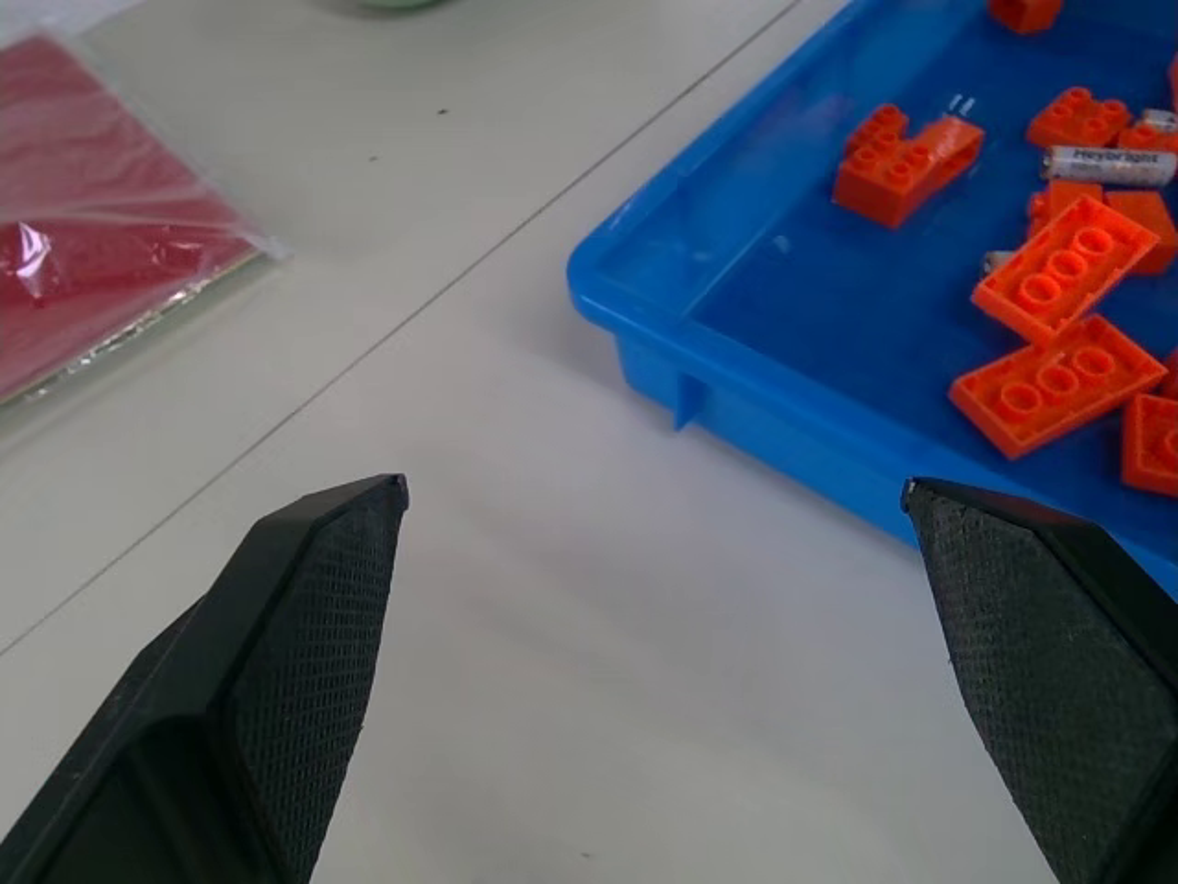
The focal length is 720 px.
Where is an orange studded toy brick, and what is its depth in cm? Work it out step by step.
Location: (1037, 395)
Opposite edges: (975, 424), (1135, 344)
Apparent span = sqrt((1135 - 975)^2 + (424 - 344)^2) = 179 px
Real span ≈ 6.0 cm
Distance = focal length * real span / apparent span = 720 * 6.0 / 179 = 24.1 cm
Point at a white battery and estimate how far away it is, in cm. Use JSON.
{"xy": [1077, 164], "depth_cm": 28.4}
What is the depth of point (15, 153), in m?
0.348
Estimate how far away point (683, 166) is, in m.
0.241
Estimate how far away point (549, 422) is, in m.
0.262
